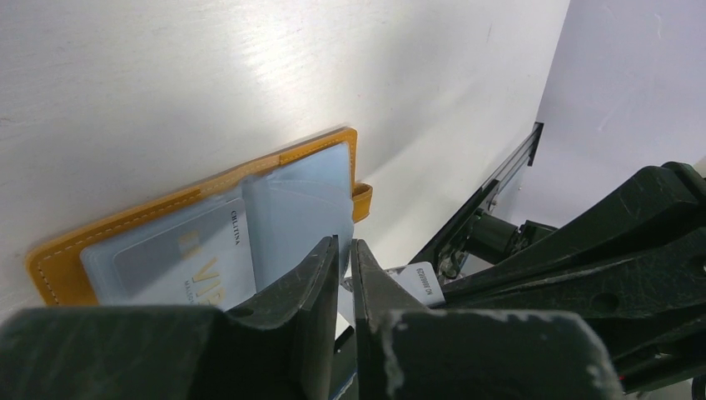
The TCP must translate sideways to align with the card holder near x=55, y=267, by 4 inches to the left.
